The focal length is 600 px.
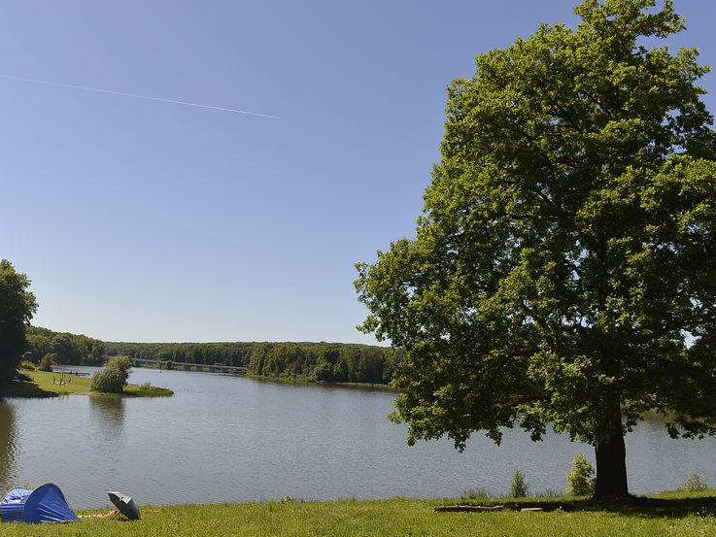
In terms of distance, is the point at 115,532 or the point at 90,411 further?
the point at 90,411

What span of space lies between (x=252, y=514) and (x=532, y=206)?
40.6ft

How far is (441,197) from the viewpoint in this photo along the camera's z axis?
67.0 feet

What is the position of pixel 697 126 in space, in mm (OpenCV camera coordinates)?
(10021, -4229, 18840)

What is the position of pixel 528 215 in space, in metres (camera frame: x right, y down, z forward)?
(5.16, -1.63, 18.81)

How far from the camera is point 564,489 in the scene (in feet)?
115

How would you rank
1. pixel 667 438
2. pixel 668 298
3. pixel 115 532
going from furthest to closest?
pixel 667 438 → pixel 668 298 → pixel 115 532

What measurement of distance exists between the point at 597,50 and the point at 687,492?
17.8m

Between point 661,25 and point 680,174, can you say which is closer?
point 680,174

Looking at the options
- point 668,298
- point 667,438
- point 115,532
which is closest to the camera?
point 115,532

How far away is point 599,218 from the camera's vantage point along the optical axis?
17.0 meters

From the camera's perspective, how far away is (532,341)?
17.9m

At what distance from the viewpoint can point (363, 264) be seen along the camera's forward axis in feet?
70.2

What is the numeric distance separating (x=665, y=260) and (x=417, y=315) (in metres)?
6.78

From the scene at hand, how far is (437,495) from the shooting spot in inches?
1201

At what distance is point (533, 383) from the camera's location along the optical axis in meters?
18.0

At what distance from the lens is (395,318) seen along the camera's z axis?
19498 millimetres

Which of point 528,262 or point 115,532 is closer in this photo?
point 115,532

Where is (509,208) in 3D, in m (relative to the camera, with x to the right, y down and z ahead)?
(4.54, -1.83, 18.62)

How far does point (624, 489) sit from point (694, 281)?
23.3 ft

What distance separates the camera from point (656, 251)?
53.2 ft

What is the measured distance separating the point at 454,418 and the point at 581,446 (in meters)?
44.4

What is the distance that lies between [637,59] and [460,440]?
12735mm
